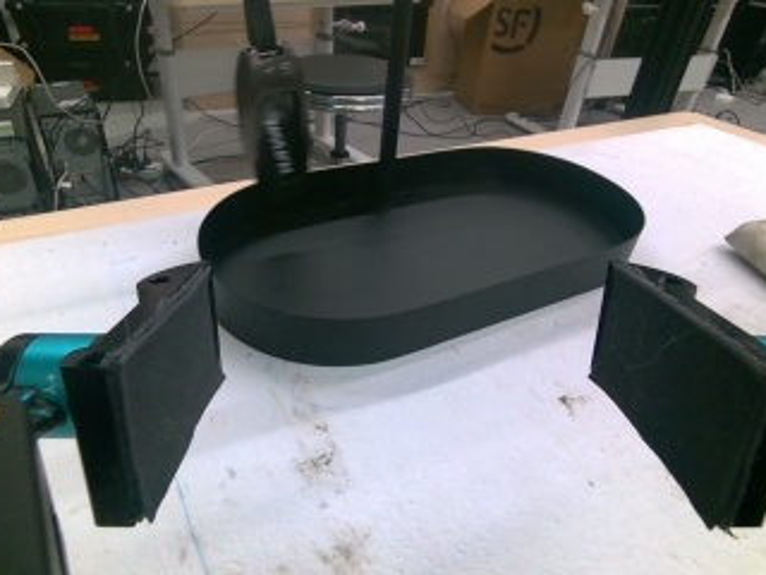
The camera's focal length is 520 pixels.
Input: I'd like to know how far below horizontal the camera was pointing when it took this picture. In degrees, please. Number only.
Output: 34
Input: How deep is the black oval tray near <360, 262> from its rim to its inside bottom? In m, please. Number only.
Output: 0.029
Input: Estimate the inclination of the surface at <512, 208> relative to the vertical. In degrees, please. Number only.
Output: 87
